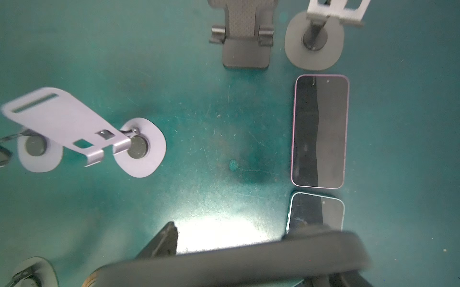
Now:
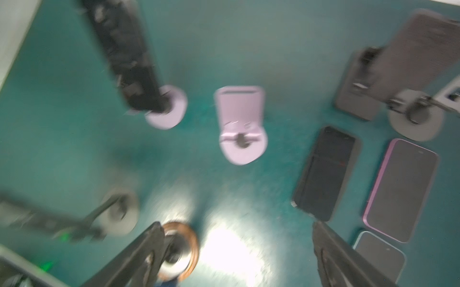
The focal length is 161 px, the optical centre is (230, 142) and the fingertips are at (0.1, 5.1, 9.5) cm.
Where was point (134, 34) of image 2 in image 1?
out of view
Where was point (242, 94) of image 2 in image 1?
[44, 103]
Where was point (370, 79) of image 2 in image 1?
[222, 16]
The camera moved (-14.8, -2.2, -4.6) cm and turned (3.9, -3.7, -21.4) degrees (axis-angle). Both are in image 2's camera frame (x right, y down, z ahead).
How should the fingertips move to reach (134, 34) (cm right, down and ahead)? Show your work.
Match in image 1: out of view, so can't triangulate
Depth ≈ 19.8 cm
Right of the camera ≈ -11.9 cm
Down from the camera ≈ -12.4 cm
Offset = (right, down, depth) - fingertips = (-11.9, -12.4, 19.8) - (0.1, 5.1, 9.5) = (-12.0, -17.5, 10.3) cm
Between the fingers? no
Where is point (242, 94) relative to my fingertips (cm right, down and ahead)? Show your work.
Match in image 1: (44, 103)
Lens distortion: small
Without the rotation = (44, 103) rotated by (-3.9, 3.7, 21.4) degrees = (93, 59)
Disparity in x = 93 - 242 = -149 px
Pixels from centre = 93 - 230 = -137 px
Depth = (focal length * move right - pixels from centre * move ahead) / disparity = (161 * (-14.8) - (-137) * (-4.6)) / (-149) = (-2382.8 - 630.2) / (-149) = -3013 / (-149) = 20.2 cm
Right of the camera ≈ 1.5 cm
Down from the camera ≈ -5.6 cm
Offset = (right, down, depth) - fingertips = (1.5, -5.6, 20.2) - (0.1, 5.1, 9.5) = (1.4, -10.7, 10.7) cm
Between the fingers? no
